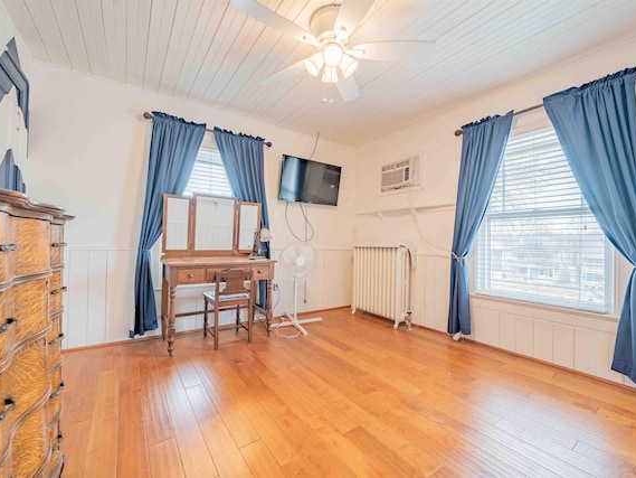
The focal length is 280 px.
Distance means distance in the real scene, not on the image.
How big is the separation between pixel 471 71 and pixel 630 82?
1.00 meters

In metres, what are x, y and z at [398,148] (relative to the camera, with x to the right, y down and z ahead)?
(1.03, -1.17, 3.58)

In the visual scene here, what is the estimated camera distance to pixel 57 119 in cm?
229

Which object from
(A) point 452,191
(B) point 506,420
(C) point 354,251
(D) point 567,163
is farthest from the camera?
(C) point 354,251

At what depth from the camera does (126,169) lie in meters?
2.58

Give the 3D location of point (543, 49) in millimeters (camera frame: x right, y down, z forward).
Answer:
(1664, -1396, 2081)

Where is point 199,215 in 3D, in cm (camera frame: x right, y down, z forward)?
(-126, -25, 287)

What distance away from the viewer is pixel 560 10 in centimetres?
173

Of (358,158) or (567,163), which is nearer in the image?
(567,163)

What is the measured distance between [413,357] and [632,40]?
2798 millimetres

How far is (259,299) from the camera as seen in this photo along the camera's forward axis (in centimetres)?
320

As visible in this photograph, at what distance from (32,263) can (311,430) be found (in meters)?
1.43

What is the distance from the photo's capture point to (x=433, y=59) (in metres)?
2.19

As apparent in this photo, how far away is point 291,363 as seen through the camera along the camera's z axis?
2.25 m

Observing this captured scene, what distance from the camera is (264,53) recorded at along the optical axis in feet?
6.89

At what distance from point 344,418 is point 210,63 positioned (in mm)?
2767

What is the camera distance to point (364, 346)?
2.63 metres

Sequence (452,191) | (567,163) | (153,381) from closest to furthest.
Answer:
(153,381), (567,163), (452,191)

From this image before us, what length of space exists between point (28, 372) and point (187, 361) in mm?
1483

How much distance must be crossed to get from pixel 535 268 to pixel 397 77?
2043mm

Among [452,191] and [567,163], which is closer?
[567,163]

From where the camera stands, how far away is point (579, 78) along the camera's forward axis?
220 cm

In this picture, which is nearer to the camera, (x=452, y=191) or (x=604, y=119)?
(x=604, y=119)
